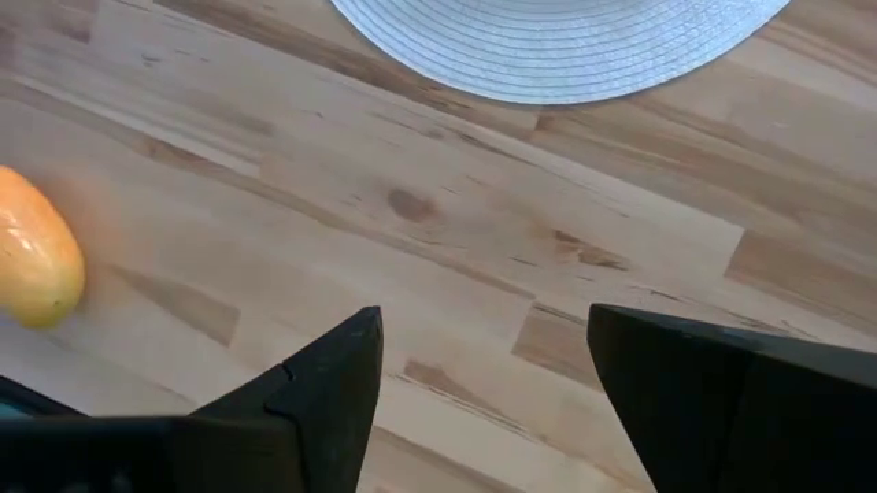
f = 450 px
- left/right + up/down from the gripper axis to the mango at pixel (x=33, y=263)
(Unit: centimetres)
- Left: 28.9 cm; down: 5.8 cm.
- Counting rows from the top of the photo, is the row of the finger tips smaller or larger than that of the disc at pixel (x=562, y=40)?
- Larger.
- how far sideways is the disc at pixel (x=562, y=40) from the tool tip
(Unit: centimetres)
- Right: 6.1 cm.
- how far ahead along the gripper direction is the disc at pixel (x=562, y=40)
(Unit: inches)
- About 8.2 in.
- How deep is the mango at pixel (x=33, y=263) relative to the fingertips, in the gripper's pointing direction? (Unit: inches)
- About 7.0 in.
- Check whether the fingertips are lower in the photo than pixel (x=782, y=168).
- Yes.
